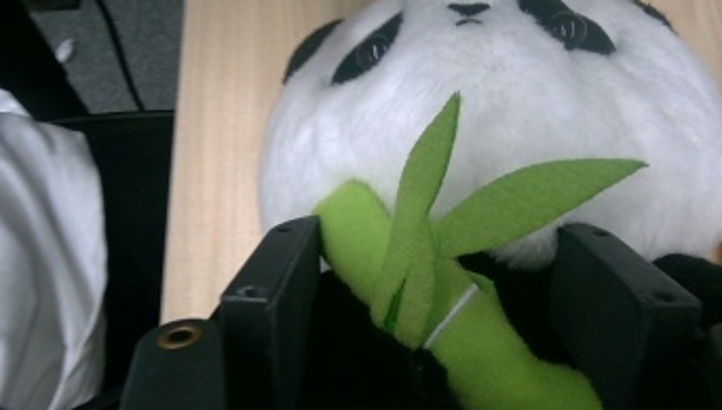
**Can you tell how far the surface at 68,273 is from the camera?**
About 28.8 cm from the camera.

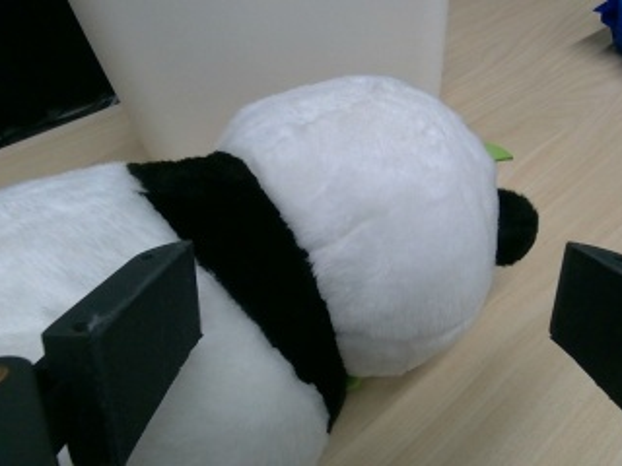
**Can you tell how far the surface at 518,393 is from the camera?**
About 18.2 cm from the camera.

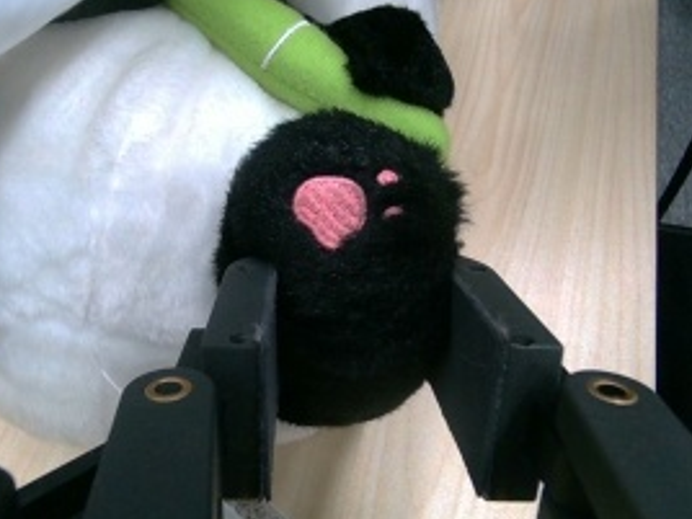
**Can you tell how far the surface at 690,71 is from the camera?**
About 118.5 cm from the camera.

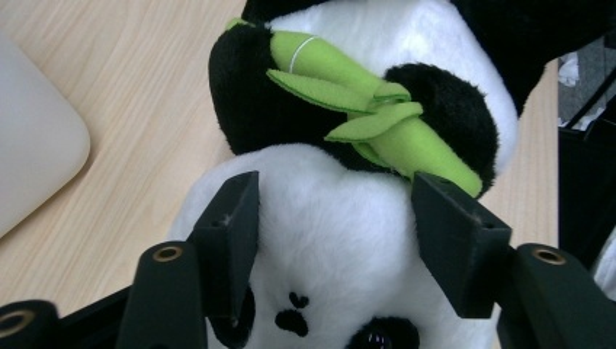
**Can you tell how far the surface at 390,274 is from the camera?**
About 8.7 cm from the camera.

